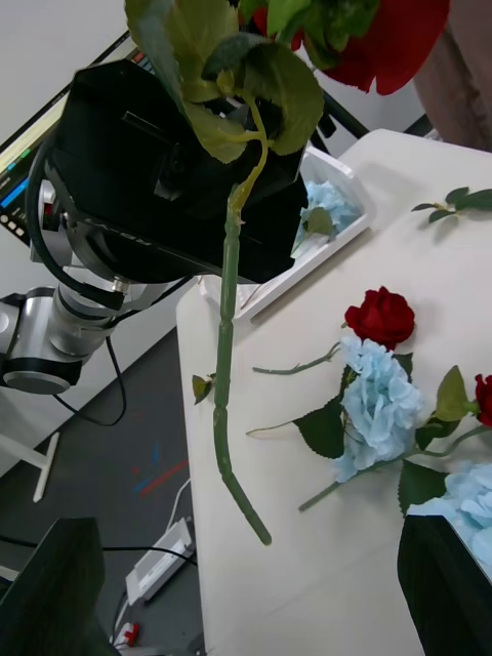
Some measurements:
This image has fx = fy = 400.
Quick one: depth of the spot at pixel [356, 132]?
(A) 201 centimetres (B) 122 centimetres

B

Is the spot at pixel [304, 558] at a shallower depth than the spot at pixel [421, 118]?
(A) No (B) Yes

B

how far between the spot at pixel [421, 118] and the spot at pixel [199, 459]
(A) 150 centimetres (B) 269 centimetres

B

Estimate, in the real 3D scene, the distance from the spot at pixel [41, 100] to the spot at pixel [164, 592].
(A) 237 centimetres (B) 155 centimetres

A

